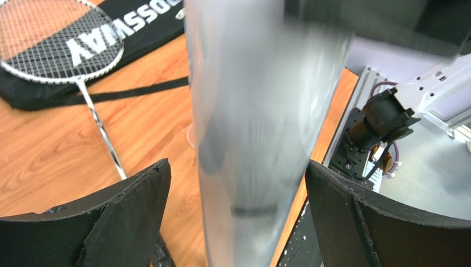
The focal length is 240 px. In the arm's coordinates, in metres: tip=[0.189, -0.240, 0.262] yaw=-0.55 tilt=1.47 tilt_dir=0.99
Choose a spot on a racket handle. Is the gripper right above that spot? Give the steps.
Racket handle: at (80, 83)
Going straight down, the gripper lands at: (193, 237)
Offset right in the image ≈ -0.216 m
Offset up in the image ≈ 0.224 m
Image right, in the arm's axes = (cos(yaw), sin(yaw)) = (cos(-0.55), sin(-0.55)) = (0.853, -0.523)
Image up, in the arm's axes = (-sin(yaw), cos(yaw)) = (0.523, 0.853)
Move = offset right × image right + offset up × image up = -0.216 × (0.853, -0.523) + 0.224 × (0.523, 0.853) = (-0.067, 0.304) m
Goal = tip + move = (0.189, -0.240) + (-0.067, 0.304) = (0.122, 0.064) m
Distance to move = √((-0.067)² + 0.304²) = 0.311 m
Lined up (within 0.02 m)? 0.311 ≥ 0.02, so no
